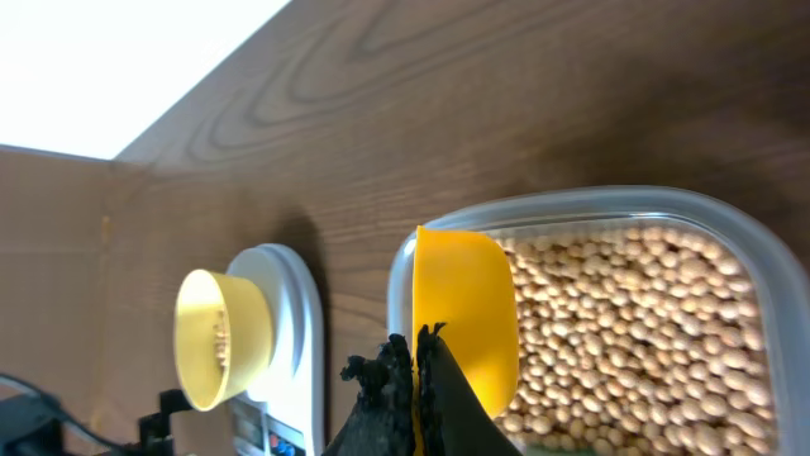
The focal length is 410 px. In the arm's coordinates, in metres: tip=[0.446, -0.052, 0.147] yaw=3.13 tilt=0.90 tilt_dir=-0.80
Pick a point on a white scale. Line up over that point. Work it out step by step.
White scale: pixel (285, 393)
Going straight down, the gripper lands at: (578, 337)
Gap right in the picture ≈ -0.271 m
Gap up in the picture ≈ -0.072 m
Picture right, in the arm's axes = (cos(yaw), sin(yaw)) = (cos(3.13), sin(3.13)) = (-1.000, 0.012)
Picture up, in the arm's axes = (-sin(yaw), cos(yaw)) = (-0.012, -1.000)
Move = gap right · picture right + gap up · picture up = -0.271 · (-1.000, 0.012) + (-0.072) · (-0.012, -1.000) = (0.272, 0.069) m
New position = tip + move = (0.446, -0.052) + (0.272, 0.069) = (0.718, 0.017) m
Distance to move = √(0.272² + 0.069²) = 0.281 m
Lined up to begin with (within 0.02 m)? 0.281 ≥ 0.02, so no
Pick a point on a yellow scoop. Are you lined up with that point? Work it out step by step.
Yellow scoop: pixel (462, 276)
Going straight down, the gripper lands at: (578, 337)
Gap right in the picture ≈ 0.001 m
Gap up in the picture ≈ 0.023 m
Picture right, in the arm's axes = (cos(yaw), sin(yaw)) = (cos(3.13), sin(3.13)) = (-1.000, 0.012)
Picture up, in the arm's axes = (-sin(yaw), cos(yaw)) = (-0.012, -1.000)
Move = gap right · picture right + gap up · picture up = 0.001 · (-1.000, 0.012) + 0.023 · (-0.012, -1.000) = (-0.001, -0.023) m
New position = tip + move = (0.446, -0.052) + (-0.001, -0.023) = (0.445, -0.075) m
Distance to move = √((-0.001)² + (-0.023)²) = 0.023 m
Lined up (within 0.02 m)? 0.023 ≥ 0.02, so no
